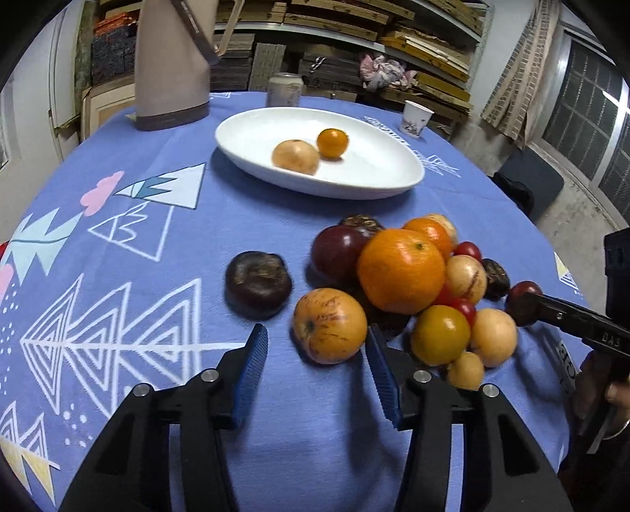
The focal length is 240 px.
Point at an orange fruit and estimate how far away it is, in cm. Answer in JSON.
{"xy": [401, 269], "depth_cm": 10.7}
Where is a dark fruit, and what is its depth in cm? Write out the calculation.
Pixel: (259, 285)
Endpoints: (225, 284), (292, 286)
Span in pixels = sqrt((292 - 225)**2 + (286 - 284)**2) = 67 px
Actual span ~ 3.8 cm
Distance from the camera = focal length * actual span / span in pixels = 240 * 3.8 / 67 = 13.6 cm
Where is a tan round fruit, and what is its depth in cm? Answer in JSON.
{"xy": [493, 338], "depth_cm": 13.0}
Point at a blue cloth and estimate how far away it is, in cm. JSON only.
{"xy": [112, 301], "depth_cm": 11.8}
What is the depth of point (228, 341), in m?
0.123
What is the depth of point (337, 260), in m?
0.142
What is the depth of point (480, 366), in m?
0.116
